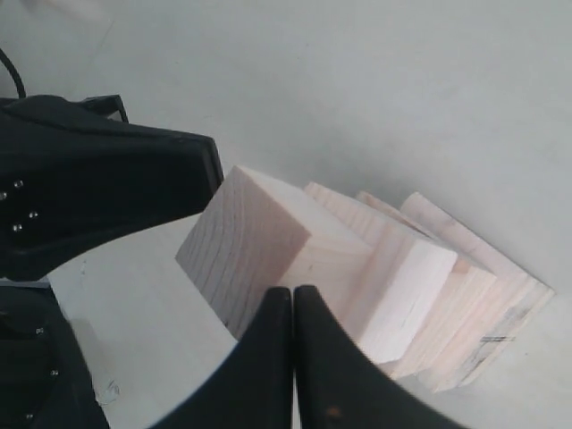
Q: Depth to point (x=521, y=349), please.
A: It's 28 cm away.
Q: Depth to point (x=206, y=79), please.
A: It's 55 cm away.
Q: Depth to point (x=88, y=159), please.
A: It's 16 cm away.
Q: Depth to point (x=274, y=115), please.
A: It's 46 cm away.
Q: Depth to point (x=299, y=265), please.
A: It's 12 cm away.
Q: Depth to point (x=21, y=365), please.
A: It's 51 cm away.
